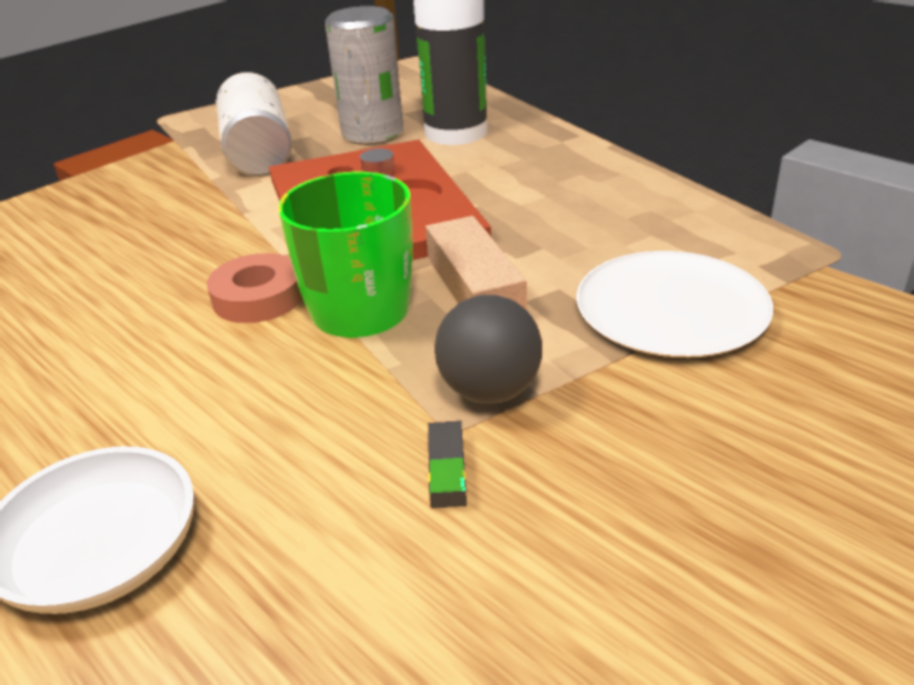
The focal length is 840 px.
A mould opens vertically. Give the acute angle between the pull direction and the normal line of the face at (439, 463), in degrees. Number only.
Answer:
0
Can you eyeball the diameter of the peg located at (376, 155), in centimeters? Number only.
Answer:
3
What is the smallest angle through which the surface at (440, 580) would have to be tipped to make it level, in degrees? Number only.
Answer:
0
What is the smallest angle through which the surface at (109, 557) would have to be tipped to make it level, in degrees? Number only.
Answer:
0
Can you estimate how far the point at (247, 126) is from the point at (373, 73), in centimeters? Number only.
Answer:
13
